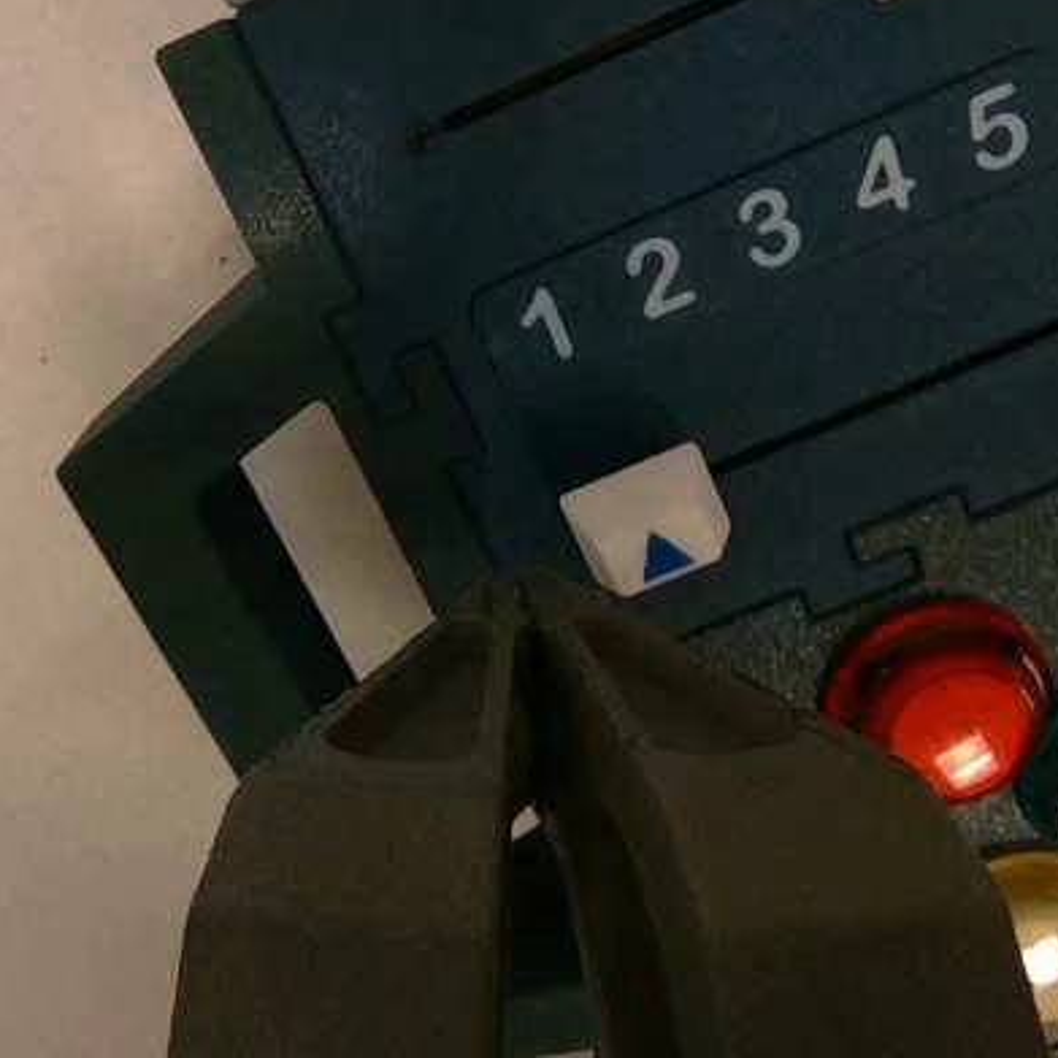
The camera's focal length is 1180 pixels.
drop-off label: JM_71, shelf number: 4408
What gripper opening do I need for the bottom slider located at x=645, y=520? 1.9 cm
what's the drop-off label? JM_71
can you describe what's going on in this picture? a dark two-fingered gripper is pointing at a dark panel lying on a pale surface. the panel has printed numbers, a white sliding knob with a blue triangle on it, and a shiny red dome-shaped button. part of a yellowish button shows at the right edge.
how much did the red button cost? can't tell from the photo
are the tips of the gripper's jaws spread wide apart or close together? close together
